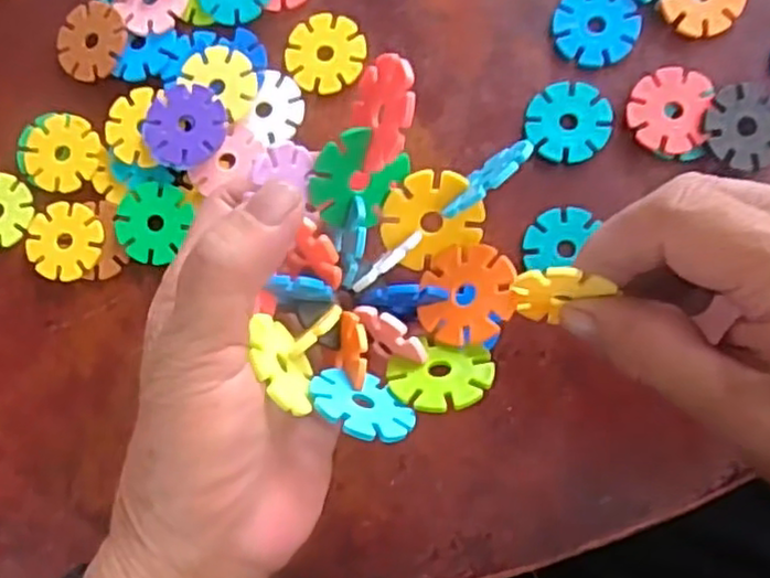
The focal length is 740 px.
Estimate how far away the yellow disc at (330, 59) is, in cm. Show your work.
Edge pixels: (325, 12), (325, 96)
Real size ≈ 3.4 cm
Size in the image = 96 − 12 = 84 px
Distance = focal length × real size ÷ size in the image = 740 × 3.4 ÷ 84 = 30.0 cm
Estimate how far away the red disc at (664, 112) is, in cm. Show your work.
Edge pixels: (670, 66), (670, 158)
Real size ≈ 3.5 cm
Size in the image = 158 − 66 = 92 px
Distance = focal length × real size ÷ size in the image = 740 × 3.5 ÷ 92 = 28.2 cm
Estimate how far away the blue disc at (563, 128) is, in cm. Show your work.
Edge pixels: (523, 123), (614, 123)
Real size ≈ 3.5 cm
Size in the image = 614 − 523 = 91 px
Distance = focal length × real size ÷ size in the image = 740 × 3.5 ÷ 91 = 28.5 cm
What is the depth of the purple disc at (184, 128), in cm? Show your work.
Edge pixels: (140, 128), (228, 128)
Real size ≈ 3.5 cm
Size in the image = 228 − 140 = 88 px
Distance = focal length × real size ÷ size in the image = 740 × 3.5 ÷ 88 = 29.4 cm
